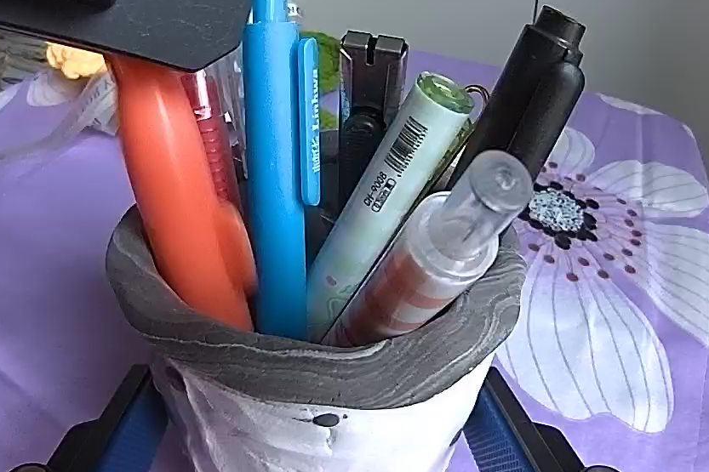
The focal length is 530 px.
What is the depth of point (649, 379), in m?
0.170
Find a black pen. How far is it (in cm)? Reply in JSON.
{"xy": [533, 99], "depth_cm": 6.6}
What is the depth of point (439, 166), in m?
0.081
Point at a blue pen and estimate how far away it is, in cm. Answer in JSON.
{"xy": [273, 167], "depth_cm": 9.0}
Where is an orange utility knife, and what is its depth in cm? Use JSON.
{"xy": [175, 184], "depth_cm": 8.0}
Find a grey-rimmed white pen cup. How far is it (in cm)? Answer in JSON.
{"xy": [320, 464], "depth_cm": 7.6}
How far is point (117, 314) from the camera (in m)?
0.204
